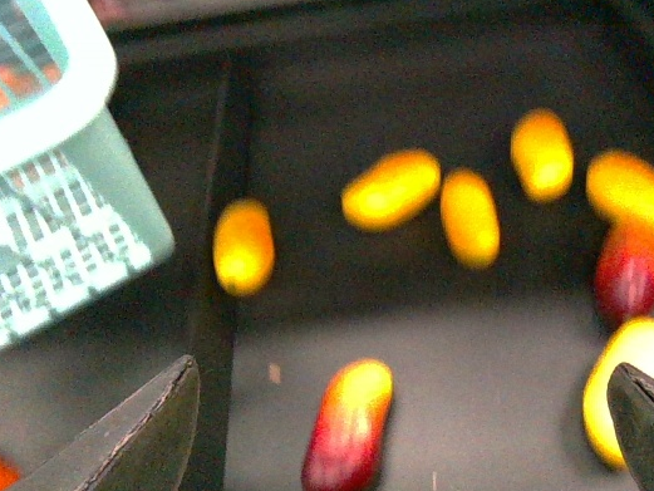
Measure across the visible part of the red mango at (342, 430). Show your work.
Actual size: about 5.6 cm
Endpoints: (315, 424), (381, 440)
Apparent size = sqrt((381 - 315)^2 + (440 - 424)^2) = 68 px
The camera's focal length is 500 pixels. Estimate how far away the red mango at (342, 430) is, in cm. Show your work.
Depth = focal length * actual size / apparent size = 500 * 5.6 / 68 = 41.2 cm
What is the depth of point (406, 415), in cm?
44.9
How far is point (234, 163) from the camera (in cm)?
65.6
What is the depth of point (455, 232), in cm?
55.0
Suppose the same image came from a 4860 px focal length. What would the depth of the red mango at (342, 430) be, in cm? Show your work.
Depth = focal length * actual size / apparent size = 4860 * 5.6 / 68 = 400.2 cm
